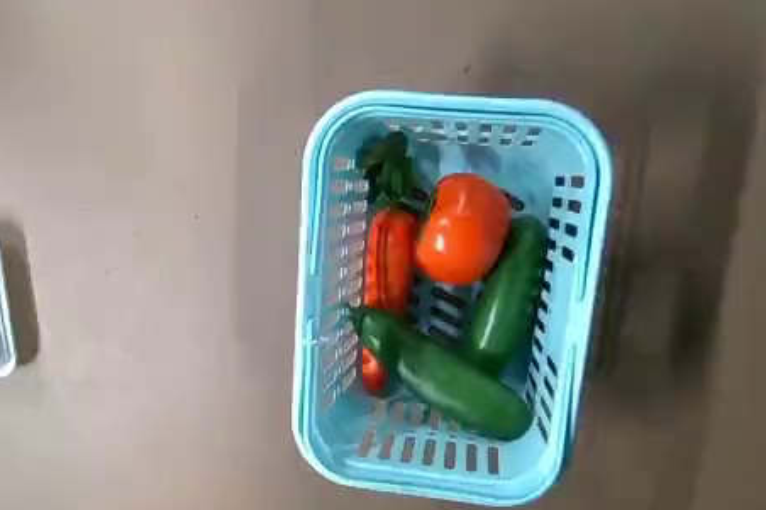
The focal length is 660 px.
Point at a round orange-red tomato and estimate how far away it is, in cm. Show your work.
Position in the image: (461, 227)
Edge pixels: (445, 283), (484, 178)
Size in pixels = √((484 - 445)² + (283 - 178)²) = 112 px
Real size ≈ 8.6 cm
Distance = focal length · real size / size in pixels = 660 · 8.6 / 112 = 50.7 cm
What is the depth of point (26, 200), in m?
0.633
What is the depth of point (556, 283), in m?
0.493
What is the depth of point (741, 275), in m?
0.552
